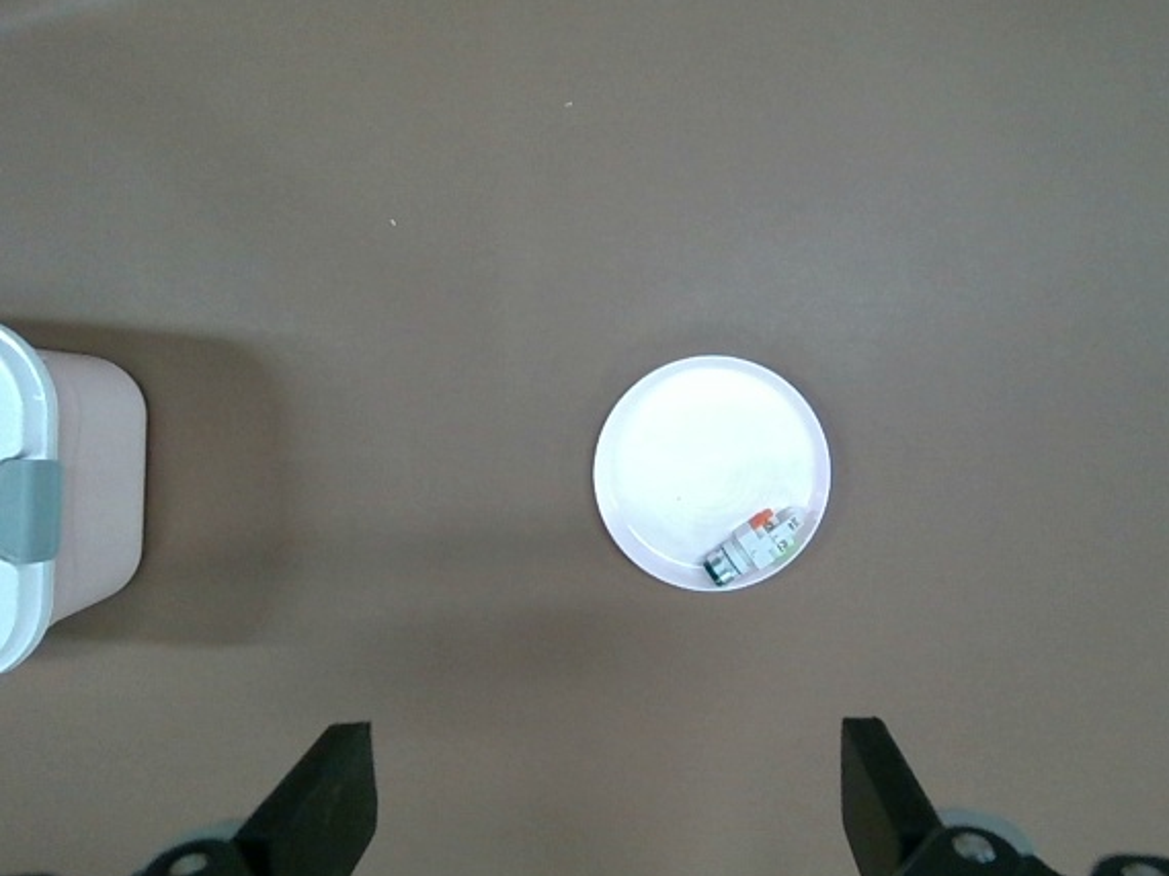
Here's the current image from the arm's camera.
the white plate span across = 18.4 centimeters.
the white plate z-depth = 63.3 centimeters.
